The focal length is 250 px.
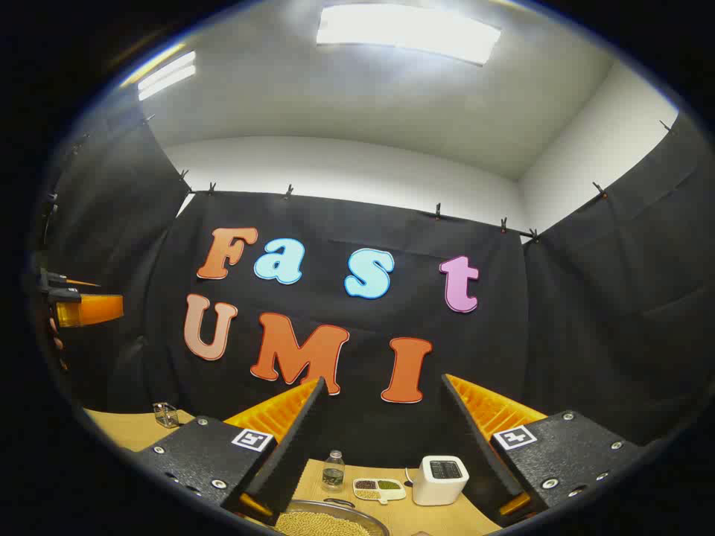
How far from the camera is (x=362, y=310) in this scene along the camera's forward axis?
2.642 ft

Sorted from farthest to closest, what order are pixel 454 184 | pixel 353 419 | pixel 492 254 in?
pixel 454 184 → pixel 492 254 → pixel 353 419

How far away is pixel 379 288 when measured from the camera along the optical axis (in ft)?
2.749

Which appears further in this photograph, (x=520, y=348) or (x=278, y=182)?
(x=278, y=182)

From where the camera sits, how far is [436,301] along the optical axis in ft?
2.669

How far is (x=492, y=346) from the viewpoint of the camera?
0.745 m

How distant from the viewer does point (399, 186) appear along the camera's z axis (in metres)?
1.956

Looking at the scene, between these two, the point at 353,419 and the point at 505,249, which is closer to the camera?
the point at 353,419

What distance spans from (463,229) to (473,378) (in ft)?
2.180

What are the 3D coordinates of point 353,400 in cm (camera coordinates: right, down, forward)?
(-2.1, 48.2, 68.4)

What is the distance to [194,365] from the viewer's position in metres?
0.734

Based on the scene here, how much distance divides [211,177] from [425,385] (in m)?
2.528

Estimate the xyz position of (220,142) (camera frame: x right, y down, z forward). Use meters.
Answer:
(-1.504, -1.576, 2.013)

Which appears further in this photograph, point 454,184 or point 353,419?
point 454,184

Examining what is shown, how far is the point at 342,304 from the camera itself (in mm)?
821

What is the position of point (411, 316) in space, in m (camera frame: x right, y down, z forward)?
(0.181, 0.182, 0.791)

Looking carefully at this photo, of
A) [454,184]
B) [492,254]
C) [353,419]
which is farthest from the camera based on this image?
[454,184]

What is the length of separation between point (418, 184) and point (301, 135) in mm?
1354

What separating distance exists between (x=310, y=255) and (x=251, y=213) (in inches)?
15.22

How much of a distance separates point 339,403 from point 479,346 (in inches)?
20.95

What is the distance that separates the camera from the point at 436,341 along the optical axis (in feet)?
2.491

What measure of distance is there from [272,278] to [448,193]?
5.607 feet

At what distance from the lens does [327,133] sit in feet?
6.976
